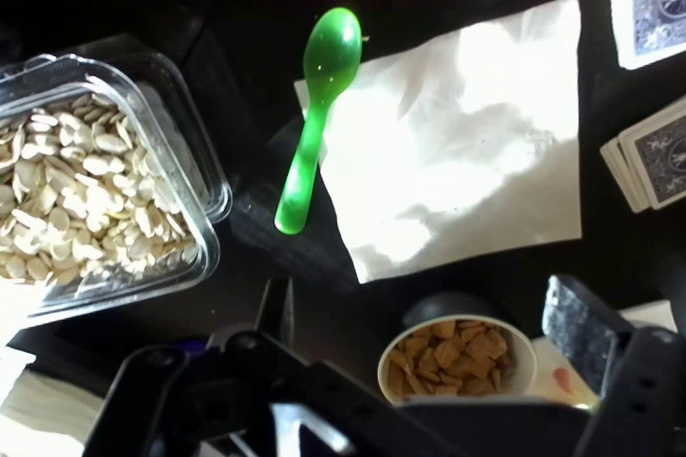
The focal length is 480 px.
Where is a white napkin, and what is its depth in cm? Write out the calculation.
Location: (466, 149)
Edge pixels: (320, 172), (577, 117)
Size in the image = √((577 - 320)² + (172 - 117)²) = 263 px
Actual size ≈ 16.8 cm
Depth = focal length × actual size / size in the image = 480 × 16.8 / 263 = 30.7 cm
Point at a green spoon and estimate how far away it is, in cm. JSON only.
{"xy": [315, 113], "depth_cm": 30.0}
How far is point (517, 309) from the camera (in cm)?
38.8
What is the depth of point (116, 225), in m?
0.32
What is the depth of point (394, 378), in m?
0.36
